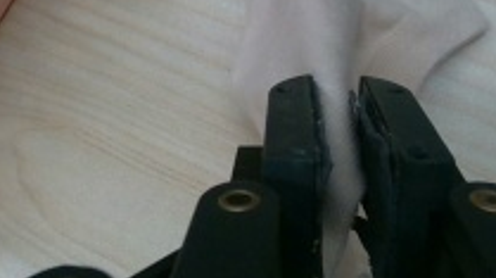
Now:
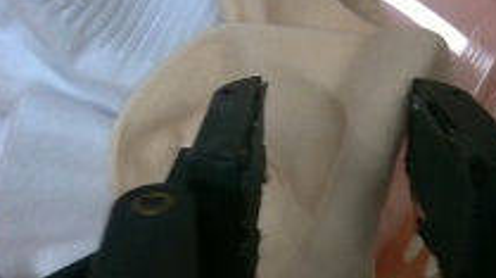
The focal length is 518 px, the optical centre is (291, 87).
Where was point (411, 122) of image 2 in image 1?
on the gripper
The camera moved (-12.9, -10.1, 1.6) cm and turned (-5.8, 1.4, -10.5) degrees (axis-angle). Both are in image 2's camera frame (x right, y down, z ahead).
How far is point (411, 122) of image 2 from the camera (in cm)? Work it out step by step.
Match in image 1: it moves with the camera, so can't triangulate
Depth ~ 9.2 cm
